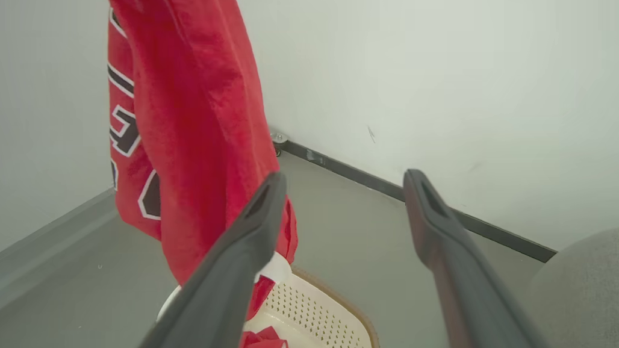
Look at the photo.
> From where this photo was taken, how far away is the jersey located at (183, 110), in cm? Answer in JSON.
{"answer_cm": 15.4}
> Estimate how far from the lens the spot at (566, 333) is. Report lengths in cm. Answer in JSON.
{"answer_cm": 30.2}
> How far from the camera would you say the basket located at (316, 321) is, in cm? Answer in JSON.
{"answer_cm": 53.5}
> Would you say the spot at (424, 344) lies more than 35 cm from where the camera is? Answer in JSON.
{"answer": true}
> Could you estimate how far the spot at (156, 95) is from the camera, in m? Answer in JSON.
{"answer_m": 0.149}
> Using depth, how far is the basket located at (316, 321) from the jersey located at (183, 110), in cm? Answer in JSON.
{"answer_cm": 49.3}
